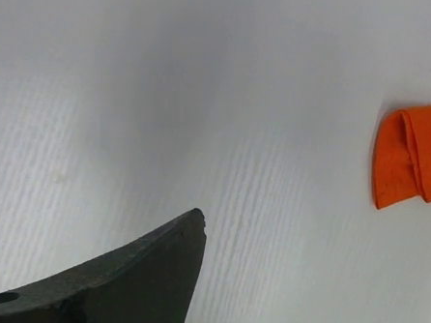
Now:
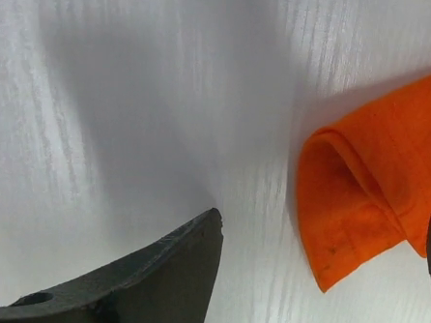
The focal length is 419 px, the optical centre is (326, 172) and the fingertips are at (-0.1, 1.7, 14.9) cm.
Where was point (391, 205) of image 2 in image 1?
[420, 161]
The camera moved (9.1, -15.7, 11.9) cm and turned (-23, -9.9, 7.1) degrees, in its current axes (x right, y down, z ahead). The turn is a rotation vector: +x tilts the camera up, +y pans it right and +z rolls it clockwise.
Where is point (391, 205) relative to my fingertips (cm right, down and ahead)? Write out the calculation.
Same point in image 1: (420, 161)
Lens distortion: small
Without the rotation = (420, 161) rotated by (23, 9.9, -7.1) degrees = (502, -45)
Disparity in y = -45 - 205 = -250 px
Pixels from centre = -45 - 172 = -217 px
Depth = (focal length × move down - pixels from centre × move ahead) / disparity = (419 × (-15.7) - (-217) × 11.9) / (-250) = (-6578.3 - (-2582.3)) / (-250) = -3996 / (-250) = 16.0 cm
Right of the camera = (x - centre x) × depth / focal length = (391 - 326) × 16.0 / 419 = 2.5 cm
Down from the camera = (y - centre y) × depth / focal length = (205 - 172) × 16.0 / 419 = 1.3 cm
From the fingertips = (right, down, depth) - fingertips = (2.5, 1.3, 16.0) - (-0.1, 1.7, 14.9) = (2.6, -0.4, 1.1) cm
Would closing now pinch that exact spot? maybe
